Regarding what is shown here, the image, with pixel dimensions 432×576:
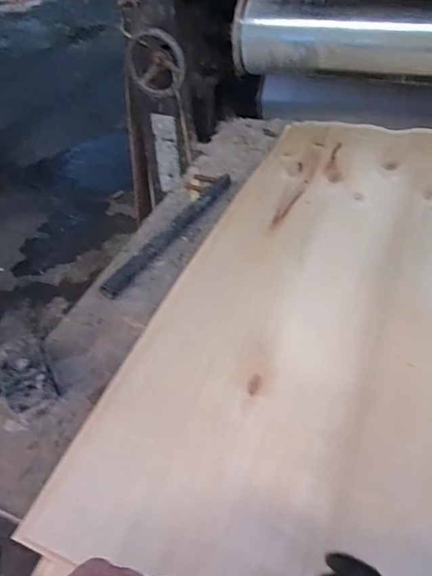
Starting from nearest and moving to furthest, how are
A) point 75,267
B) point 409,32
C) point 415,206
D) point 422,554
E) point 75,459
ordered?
point 422,554 → point 75,459 → point 415,206 → point 409,32 → point 75,267

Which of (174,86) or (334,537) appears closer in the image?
(334,537)

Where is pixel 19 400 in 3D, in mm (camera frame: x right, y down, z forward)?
(-295, 168, 679)

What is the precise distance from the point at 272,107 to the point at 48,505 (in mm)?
1291

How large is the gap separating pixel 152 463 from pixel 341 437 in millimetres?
252

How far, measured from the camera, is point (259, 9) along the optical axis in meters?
1.187

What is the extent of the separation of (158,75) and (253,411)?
91.7 cm

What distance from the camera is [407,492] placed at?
1.764ft

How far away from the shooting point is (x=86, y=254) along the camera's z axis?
2.095m

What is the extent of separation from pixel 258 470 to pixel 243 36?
1122 mm

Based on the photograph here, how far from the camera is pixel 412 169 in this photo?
102.8cm

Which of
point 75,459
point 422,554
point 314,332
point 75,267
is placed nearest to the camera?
point 422,554

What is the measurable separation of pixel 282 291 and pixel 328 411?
0.788 feet

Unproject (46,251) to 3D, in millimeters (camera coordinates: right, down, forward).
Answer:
(-857, -184, 2293)

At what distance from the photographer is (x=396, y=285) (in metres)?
0.771

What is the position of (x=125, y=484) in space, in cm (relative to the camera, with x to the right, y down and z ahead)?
(-11.5, 25.1, 57.7)

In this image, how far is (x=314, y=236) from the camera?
894 millimetres

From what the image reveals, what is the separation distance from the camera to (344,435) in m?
0.599

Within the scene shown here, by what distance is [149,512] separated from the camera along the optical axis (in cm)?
55.1

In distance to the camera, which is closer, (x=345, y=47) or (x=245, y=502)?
(x=245, y=502)

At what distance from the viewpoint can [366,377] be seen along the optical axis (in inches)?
25.80

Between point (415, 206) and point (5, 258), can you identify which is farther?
point (5, 258)

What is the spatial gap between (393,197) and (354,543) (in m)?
0.694
